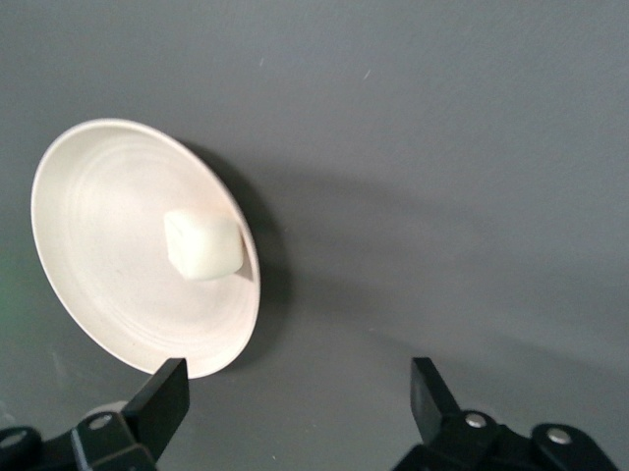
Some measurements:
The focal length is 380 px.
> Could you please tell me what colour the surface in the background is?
The surface is grey.
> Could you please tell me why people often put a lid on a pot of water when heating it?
A lid keeps heat and steam in, so the water boils faster.
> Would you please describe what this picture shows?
A pale round dish holding a small white block-like object sits on a plain surface, with two dark gripper fingers visible at the bottom edge.
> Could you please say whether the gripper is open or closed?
The gripper is open.
> Report the depth value at the spot at (203, 246).
242 millimeters
